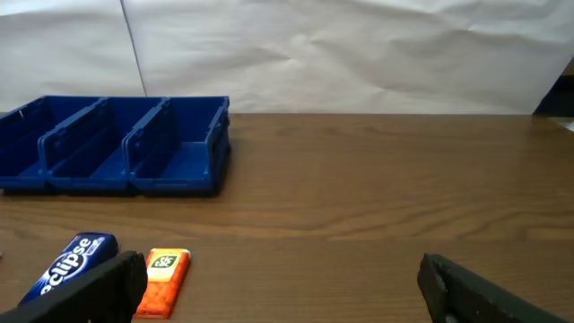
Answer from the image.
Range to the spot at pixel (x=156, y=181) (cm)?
about 35.7 centimeters
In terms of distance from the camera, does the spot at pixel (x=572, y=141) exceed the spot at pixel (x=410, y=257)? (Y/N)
Y
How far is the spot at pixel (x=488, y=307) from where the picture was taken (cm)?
about 6.9 centimeters
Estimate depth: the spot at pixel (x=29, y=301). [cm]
about 22.4 centimeters
